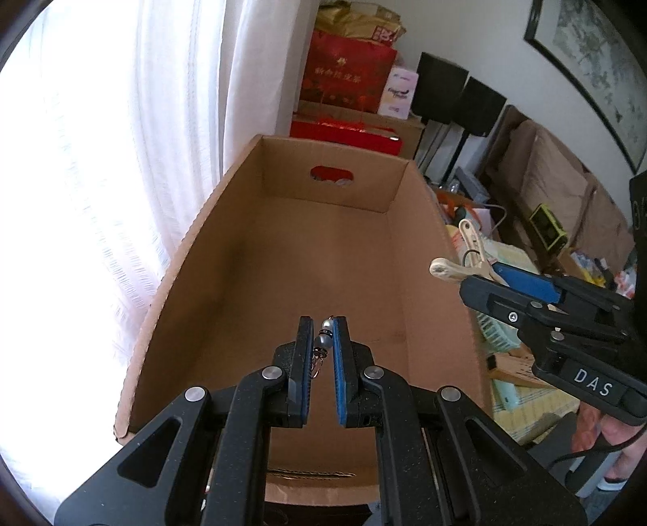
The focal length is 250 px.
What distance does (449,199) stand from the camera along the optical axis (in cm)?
75.5

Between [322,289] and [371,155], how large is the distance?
204mm

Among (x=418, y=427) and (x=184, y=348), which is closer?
(x=418, y=427)

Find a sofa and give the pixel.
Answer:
(566,190)

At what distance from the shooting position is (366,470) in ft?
0.552

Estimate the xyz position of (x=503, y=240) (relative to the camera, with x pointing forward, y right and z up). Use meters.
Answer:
(0.755, 0.683, 0.078)

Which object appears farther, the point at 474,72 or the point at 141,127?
the point at 474,72

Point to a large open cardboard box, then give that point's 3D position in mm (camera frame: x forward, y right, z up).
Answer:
(227,259), at (267, -106, 2)

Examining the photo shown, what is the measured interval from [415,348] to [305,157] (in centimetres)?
29.4

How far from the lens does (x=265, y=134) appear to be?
0.324m

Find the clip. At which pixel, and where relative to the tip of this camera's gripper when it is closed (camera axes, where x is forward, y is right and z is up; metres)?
[479, 269], offset (0.002, 0.097, 0.030)

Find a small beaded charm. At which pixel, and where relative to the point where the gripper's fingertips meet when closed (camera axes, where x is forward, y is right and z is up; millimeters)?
(324,339), offset (-13, 2, -3)

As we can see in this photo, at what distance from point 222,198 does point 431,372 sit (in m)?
0.259

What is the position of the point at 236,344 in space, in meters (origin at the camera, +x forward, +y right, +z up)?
(0.236, -0.087, -0.086)

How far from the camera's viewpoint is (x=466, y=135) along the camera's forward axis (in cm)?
82.0

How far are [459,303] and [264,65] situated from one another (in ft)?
1.103

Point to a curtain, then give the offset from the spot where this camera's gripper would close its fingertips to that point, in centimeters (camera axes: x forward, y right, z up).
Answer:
(142,142), offset (5.9, -18.8, 15.9)

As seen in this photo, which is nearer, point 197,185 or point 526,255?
point 197,185

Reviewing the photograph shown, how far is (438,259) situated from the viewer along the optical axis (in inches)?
5.00

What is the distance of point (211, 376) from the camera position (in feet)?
0.685

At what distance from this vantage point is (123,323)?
0.940 feet

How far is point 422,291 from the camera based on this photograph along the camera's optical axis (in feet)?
0.832
